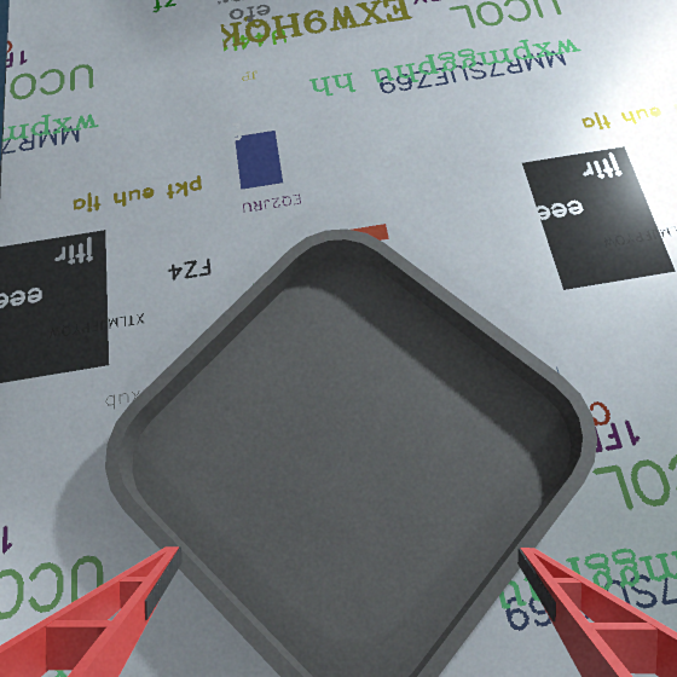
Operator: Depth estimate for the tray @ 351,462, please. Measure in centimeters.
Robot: 32.8
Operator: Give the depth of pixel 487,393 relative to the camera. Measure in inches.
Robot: 13.3
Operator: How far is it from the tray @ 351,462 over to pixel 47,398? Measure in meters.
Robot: 0.176
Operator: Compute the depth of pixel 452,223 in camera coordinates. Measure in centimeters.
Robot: 38.1
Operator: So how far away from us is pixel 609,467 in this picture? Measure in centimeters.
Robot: 32.4
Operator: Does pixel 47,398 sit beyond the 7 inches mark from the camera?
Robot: Yes
